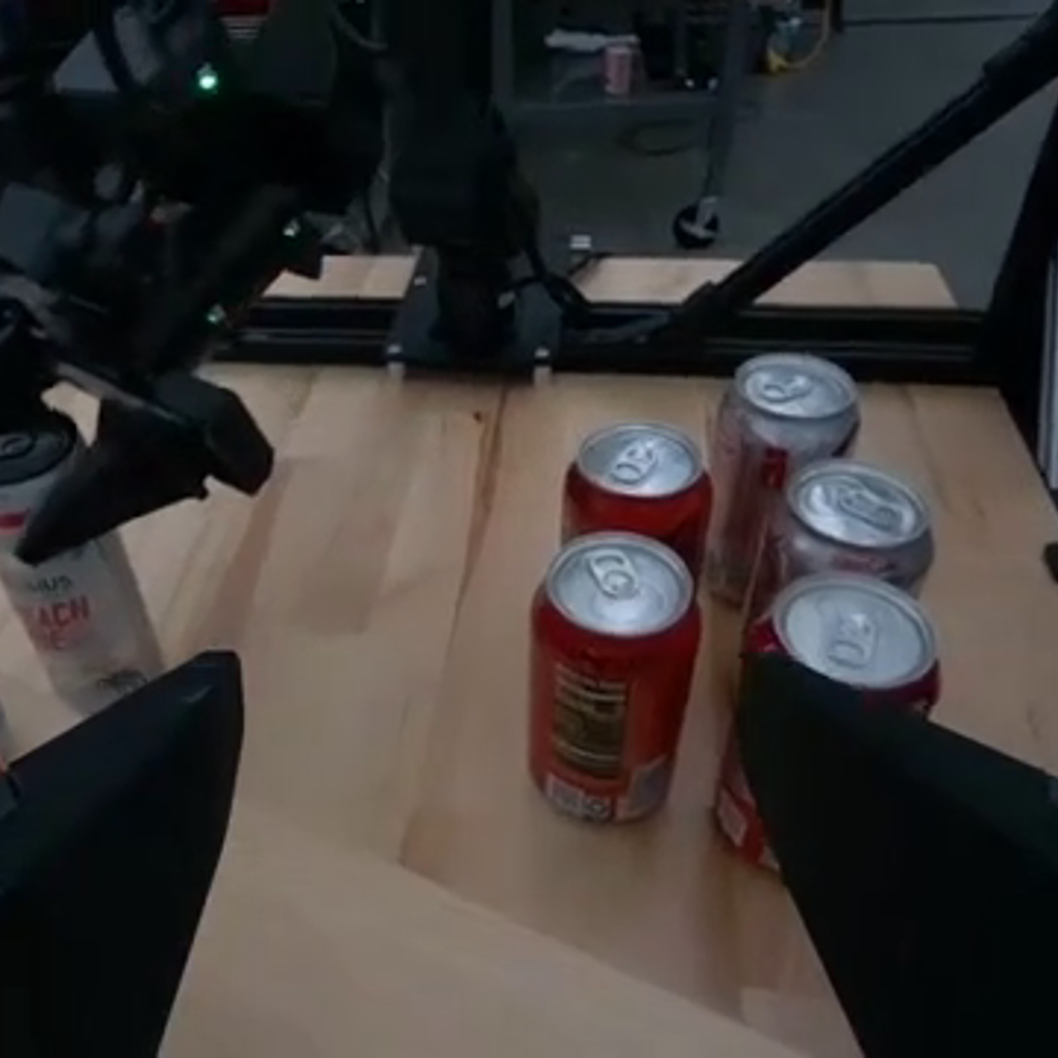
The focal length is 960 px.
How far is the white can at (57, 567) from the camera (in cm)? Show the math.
Real size ≈ 5.4 cm
Endpoints: (6, 593), (120, 538)
Size in the image = sqrt((120 - 6)^2 + (593 - 538)^2) = 127 px
Distance = focal length * real size / size in the image = 960 * 5.4 / 127 = 40.8 cm
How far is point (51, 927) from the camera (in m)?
0.06
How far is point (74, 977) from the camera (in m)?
0.07
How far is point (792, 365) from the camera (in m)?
0.45
